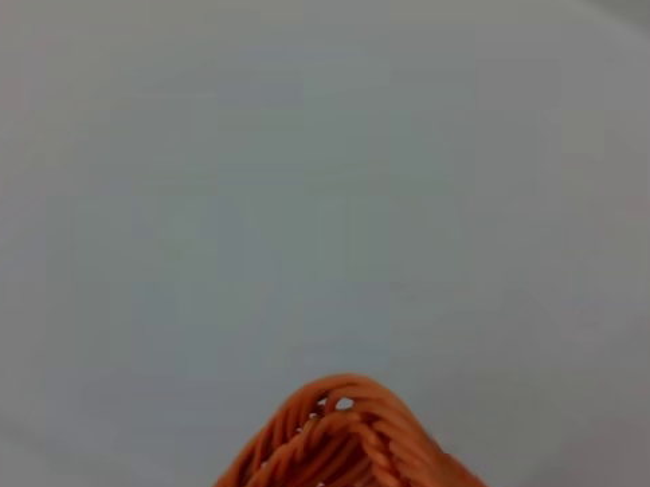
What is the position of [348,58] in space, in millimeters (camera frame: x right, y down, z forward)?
(11, -85, 375)

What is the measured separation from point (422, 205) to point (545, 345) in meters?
0.087

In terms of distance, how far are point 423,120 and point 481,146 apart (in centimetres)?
2.9

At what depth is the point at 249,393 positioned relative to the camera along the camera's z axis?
389mm

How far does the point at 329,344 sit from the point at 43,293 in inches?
5.42

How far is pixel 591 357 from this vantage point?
37.7 cm

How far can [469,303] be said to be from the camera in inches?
14.87

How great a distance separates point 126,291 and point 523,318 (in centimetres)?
18.5

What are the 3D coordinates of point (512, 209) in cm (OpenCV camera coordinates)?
(8.5, -1.5, 37.2)

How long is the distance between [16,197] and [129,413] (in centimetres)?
11.5

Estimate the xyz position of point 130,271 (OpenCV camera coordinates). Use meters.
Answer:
(-0.091, 0.013, 0.381)

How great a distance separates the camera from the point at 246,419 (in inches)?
15.26

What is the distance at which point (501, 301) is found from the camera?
37.6 centimetres

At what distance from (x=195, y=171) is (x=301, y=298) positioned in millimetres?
77

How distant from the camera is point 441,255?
374 mm

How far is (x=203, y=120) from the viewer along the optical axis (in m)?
0.379

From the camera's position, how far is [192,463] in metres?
0.391

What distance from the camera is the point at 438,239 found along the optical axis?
14.71 inches
